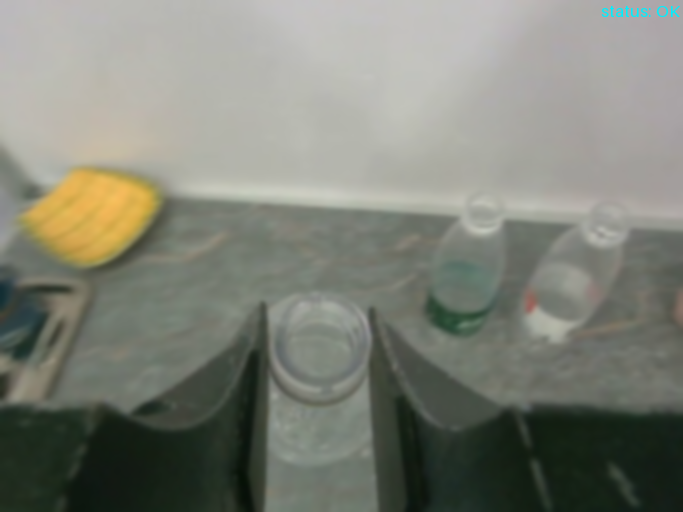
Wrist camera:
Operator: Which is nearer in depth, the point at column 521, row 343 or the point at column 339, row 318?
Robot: The point at column 339, row 318
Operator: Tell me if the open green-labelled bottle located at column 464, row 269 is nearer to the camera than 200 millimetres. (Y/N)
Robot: N
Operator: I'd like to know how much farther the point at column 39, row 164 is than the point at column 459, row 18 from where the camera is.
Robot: 281 millimetres
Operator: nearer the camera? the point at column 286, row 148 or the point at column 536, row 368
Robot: The point at column 536, row 368
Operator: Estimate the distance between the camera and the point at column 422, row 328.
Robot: 550 millimetres
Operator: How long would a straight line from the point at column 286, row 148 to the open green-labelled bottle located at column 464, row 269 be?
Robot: 338 millimetres
